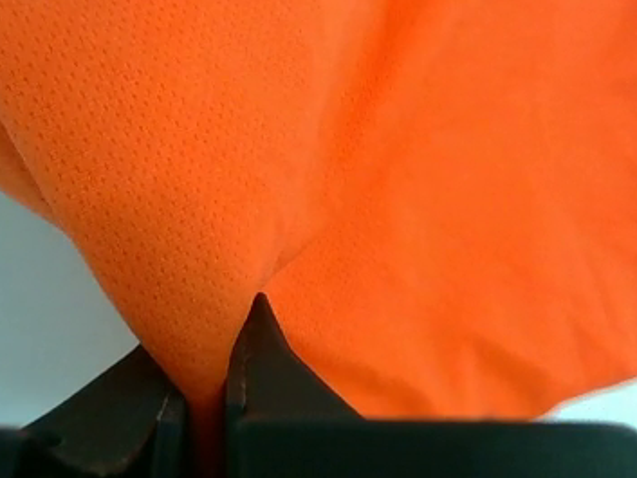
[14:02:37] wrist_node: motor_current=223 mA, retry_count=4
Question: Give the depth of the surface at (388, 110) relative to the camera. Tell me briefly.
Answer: Roughly 188 millimetres from the viewpoint.

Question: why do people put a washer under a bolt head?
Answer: it spreads the clamping load over a wider area and helps protect the surface.

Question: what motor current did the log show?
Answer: the log showed a motor current of 223 mA.

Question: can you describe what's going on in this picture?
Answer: a dark gripper at the bottom is holding a bright orange piece of fabric, which fills most of the view. the left part of the fabric has a pattern of tiny holes, and there's a plain pale background behind it.

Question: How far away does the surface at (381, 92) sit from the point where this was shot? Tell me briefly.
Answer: 184 millimetres from the camera.

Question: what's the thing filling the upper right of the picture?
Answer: it's a piece of bright orange fabric, maybe part of a garment.

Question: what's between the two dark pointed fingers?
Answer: a bunched-up part of the orange fabric is pinched between them.

